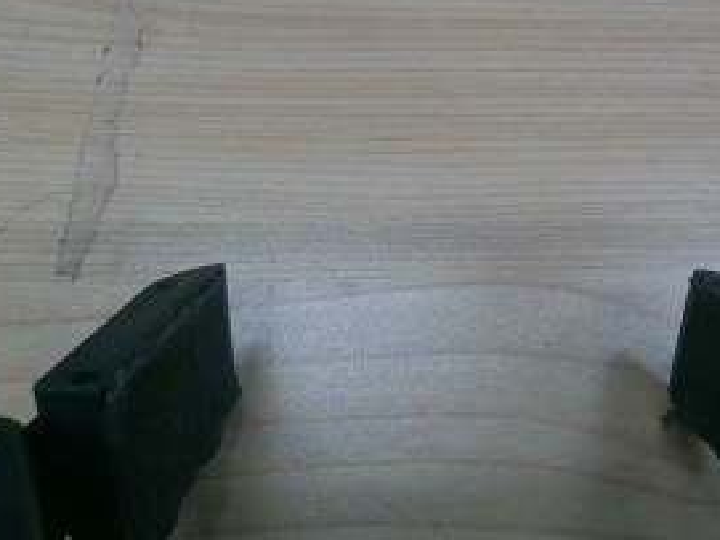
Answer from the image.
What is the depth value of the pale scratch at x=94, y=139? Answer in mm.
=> 171 mm
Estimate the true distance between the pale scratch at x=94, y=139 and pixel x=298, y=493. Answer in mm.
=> 115 mm
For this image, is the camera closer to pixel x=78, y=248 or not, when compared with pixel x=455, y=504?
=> no
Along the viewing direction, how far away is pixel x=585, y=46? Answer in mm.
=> 182 mm
